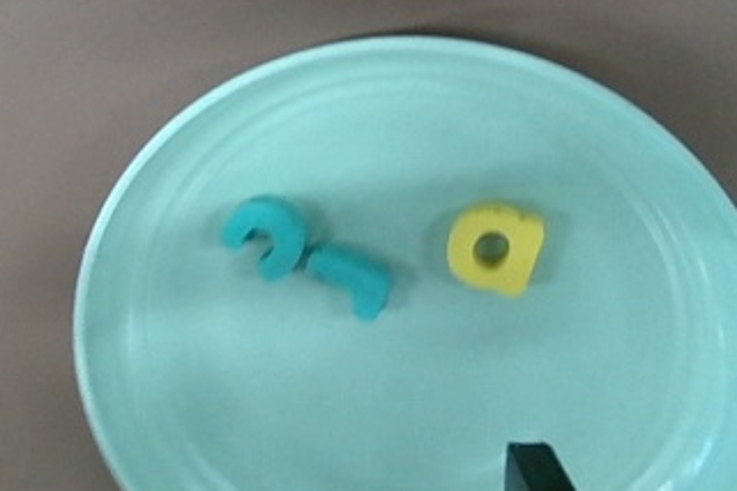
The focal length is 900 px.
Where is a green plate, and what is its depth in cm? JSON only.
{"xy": [312, 450], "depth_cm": 27.6}
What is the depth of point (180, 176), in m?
0.249
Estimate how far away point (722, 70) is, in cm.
23.6
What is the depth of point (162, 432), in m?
0.271
